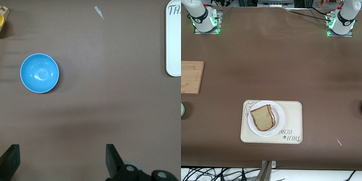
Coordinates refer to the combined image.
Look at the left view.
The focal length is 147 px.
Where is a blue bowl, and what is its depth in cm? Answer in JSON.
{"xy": [39, 72], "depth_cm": 54.3}
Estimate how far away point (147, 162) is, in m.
0.569
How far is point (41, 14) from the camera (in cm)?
53.5
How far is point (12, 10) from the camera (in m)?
0.539
